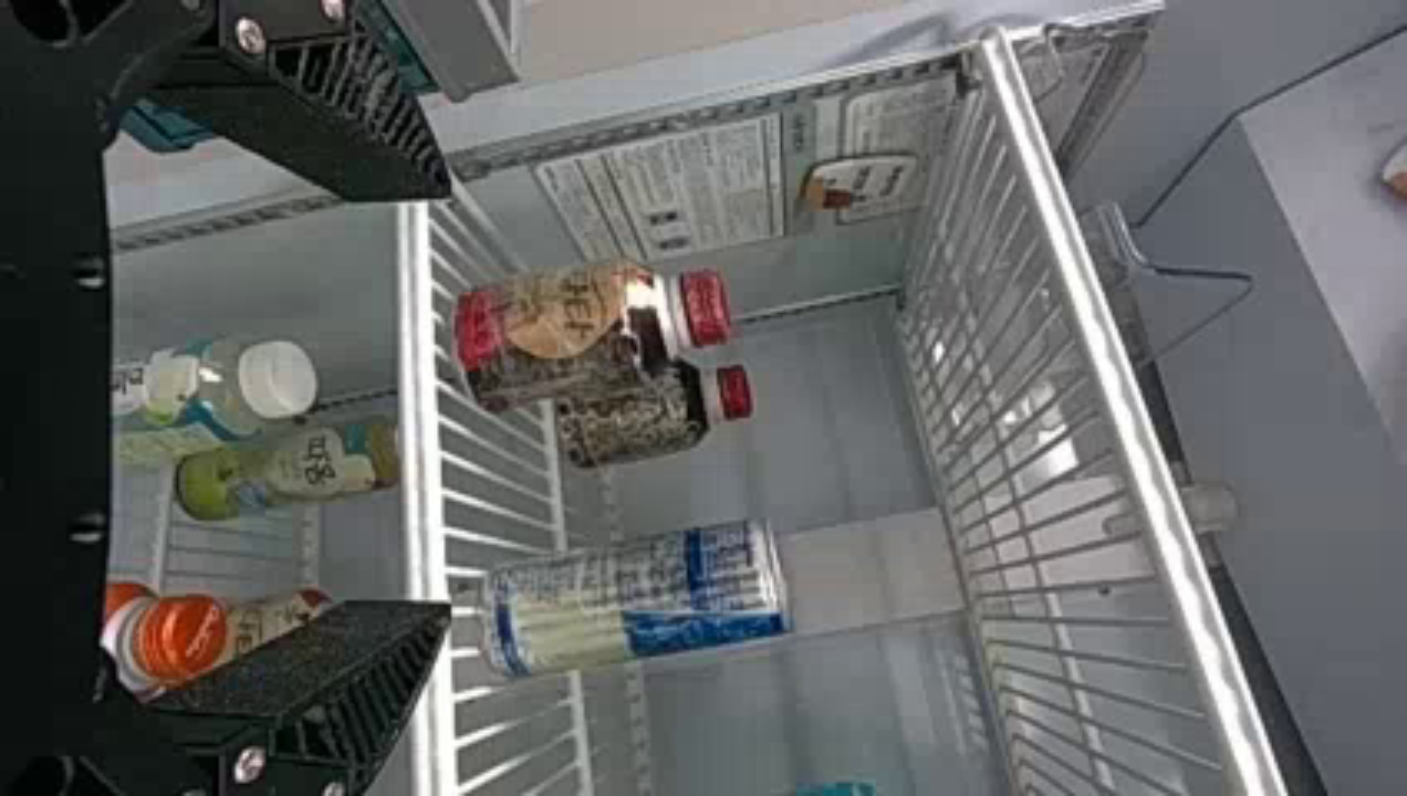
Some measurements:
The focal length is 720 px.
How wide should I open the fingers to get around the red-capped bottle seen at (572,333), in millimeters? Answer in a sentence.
The physical width of the red-capped bottle seen at (572,333) comes out to 59 millimeters.
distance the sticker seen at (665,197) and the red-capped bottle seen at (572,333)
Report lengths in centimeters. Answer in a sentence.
The 3D distance between the sticker seen at (665,197) and the red-capped bottle seen at (572,333) comes to 15.7 centimeters.
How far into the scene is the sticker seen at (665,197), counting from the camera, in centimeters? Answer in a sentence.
The distance from the camera to the sticker seen at (665,197) is 44.9 centimeters.
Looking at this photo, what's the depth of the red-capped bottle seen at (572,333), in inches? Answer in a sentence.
The red-capped bottle seen at (572,333) appears at a camera distance of 13.0 inches.
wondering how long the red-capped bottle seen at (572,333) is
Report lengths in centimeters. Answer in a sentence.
A ruler laid along the red-capped bottle seen at (572,333) would read about 12.6 centimeters.
